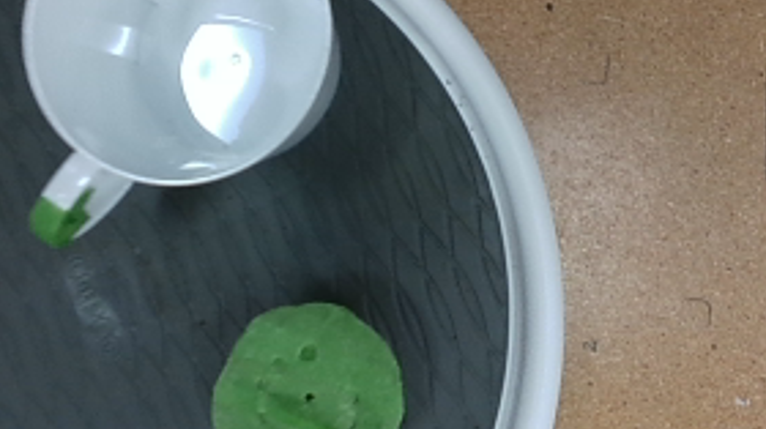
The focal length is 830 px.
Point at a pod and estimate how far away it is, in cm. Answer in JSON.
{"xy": [310, 383], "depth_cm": 23.6}
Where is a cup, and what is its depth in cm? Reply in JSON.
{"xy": [179, 36], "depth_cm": 27.1}
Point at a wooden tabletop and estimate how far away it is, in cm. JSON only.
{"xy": [671, 28], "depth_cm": 44.8}
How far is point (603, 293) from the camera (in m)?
0.44
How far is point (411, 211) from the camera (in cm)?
27.4
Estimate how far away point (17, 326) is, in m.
0.28
